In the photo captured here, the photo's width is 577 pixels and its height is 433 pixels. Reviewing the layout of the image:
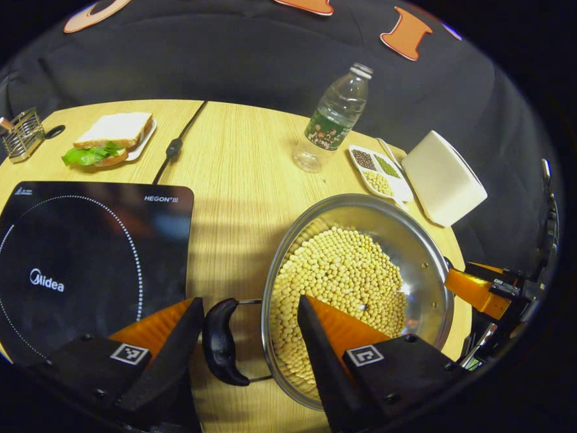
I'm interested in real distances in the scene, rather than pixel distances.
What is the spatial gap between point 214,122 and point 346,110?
0.240 metres

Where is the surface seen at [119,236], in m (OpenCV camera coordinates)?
(-0.136, 0.019, 0.127)

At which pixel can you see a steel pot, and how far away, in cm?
(420,252), 24.5 cm

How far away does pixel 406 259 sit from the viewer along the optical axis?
25.8 centimetres

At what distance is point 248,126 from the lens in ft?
1.164

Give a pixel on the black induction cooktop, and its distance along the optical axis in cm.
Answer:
(81,258), 10.0 cm

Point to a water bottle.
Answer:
(333, 119)

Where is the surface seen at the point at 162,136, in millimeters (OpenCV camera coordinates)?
(-202, -156, 273)

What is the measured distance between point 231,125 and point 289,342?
0.391 m

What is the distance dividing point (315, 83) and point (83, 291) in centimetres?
65.0

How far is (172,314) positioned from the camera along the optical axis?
0.098m

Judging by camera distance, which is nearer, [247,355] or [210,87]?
[247,355]

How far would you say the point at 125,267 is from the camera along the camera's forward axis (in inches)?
4.61

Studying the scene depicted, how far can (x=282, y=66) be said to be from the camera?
0.397 meters

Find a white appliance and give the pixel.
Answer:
(444, 178)

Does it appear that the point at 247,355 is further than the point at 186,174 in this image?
No

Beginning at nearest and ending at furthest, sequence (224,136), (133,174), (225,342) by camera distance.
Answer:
(225,342)
(133,174)
(224,136)

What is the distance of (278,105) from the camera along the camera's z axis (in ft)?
1.645

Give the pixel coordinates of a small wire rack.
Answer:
(22,132)

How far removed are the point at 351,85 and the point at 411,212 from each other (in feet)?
0.987

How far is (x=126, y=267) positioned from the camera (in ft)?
0.385

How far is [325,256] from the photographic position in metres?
0.227

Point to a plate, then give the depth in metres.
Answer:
(137, 153), 0.225 metres
